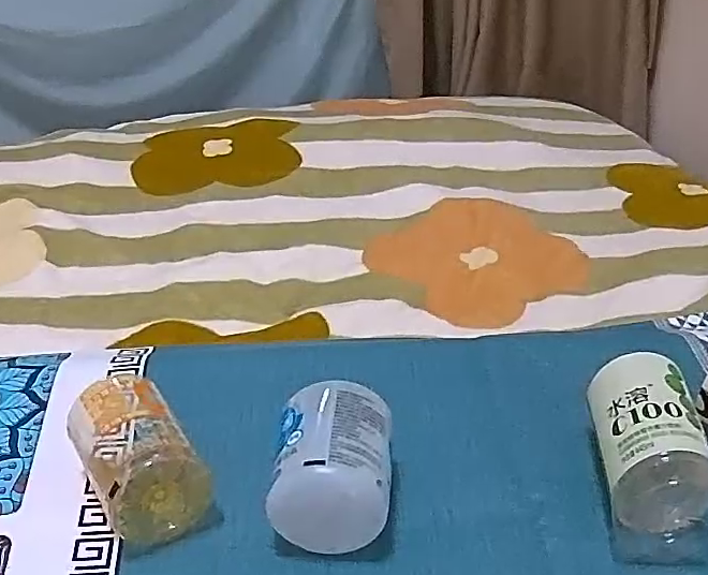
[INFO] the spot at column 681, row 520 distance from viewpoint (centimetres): 38.9
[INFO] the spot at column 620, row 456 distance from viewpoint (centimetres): 39.2
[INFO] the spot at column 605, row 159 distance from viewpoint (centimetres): 128.2
